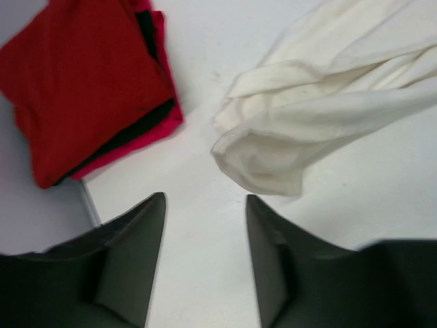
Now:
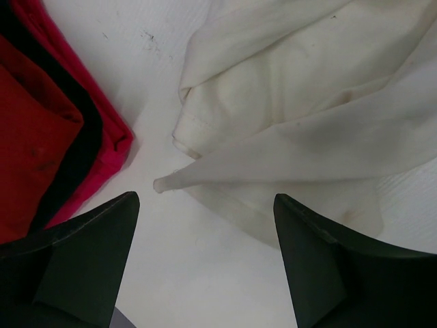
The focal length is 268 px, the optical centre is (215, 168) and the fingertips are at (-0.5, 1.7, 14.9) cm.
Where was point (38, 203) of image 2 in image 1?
[116, 132]
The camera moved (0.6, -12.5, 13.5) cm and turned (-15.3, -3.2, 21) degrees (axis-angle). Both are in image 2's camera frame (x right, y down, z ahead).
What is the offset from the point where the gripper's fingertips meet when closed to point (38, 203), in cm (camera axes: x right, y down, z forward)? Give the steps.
Same point in image 1: (116, 132)
Lens distortion: small
Corrected for the turn = (116, 132) rotated by (15.3, 3.2, -21) degrees = (108, 96)
Shift in y = 96 - 203 = -107 px
Pixels from centre = 96 - 168 = -72 px
Depth = (focal length * move down - pixels from centre * move ahead) / shift = (268 * (-12.5) - (-72) * 13.5) / (-107) = (-3350 - (-972)) / (-107) = -2378 / (-107) = 22.2 cm
Right of the camera ~ -14.9 cm
Down from the camera ~ 2.9 cm
Offset = (right, down, depth) - fingertips = (-14.9, 2.9, 22.2) - (-0.5, 1.7, 14.9) = (-14.4, 1.2, 7.3) cm
Between the fingers? no
